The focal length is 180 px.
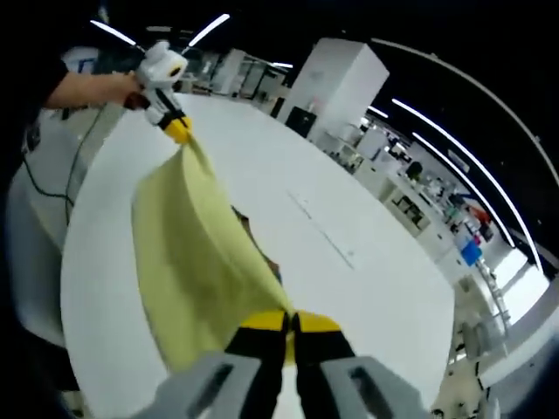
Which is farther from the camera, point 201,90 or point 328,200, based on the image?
point 201,90

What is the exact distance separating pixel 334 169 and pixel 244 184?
2.045 ft

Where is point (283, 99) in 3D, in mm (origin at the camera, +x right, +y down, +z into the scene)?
(-73, -2368, 2901)

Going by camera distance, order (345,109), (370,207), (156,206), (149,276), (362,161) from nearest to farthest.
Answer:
(149,276) → (156,206) → (370,207) → (362,161) → (345,109)

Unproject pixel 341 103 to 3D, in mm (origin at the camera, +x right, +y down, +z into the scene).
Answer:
(845, -1910, 2343)

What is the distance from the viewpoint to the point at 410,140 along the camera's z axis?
5.205 m

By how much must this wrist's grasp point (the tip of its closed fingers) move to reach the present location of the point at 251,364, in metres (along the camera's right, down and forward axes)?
(-0.025, -0.002, -0.074)

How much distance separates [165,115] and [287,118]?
2.793m

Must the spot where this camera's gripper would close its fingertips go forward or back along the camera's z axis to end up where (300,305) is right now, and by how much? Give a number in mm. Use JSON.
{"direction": "forward", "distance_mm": 154}

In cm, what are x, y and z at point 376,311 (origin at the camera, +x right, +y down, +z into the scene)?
(19.2, 18.7, 33.3)

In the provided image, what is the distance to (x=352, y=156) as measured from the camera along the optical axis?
116.41 inches

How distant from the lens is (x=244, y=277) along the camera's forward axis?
0.129m

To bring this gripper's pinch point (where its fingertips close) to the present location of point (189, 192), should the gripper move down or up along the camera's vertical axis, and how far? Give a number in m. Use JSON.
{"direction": "up", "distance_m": 0.096}

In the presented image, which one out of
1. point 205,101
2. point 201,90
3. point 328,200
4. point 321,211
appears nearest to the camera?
point 321,211

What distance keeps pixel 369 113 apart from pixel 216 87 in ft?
18.175

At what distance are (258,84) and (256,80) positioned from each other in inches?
6.62

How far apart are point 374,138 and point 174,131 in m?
2.421

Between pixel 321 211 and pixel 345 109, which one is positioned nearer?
pixel 321 211

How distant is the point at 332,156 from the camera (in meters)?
2.761

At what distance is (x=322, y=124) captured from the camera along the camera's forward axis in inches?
98.90

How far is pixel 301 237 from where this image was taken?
1.345 feet

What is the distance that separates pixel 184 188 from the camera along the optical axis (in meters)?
0.212

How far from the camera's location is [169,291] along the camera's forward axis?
17.7 centimetres

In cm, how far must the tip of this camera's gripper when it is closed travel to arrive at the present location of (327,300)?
20.9

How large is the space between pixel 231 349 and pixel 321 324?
0.168 ft

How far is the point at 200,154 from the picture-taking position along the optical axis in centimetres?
24.3

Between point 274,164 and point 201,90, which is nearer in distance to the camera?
point 274,164
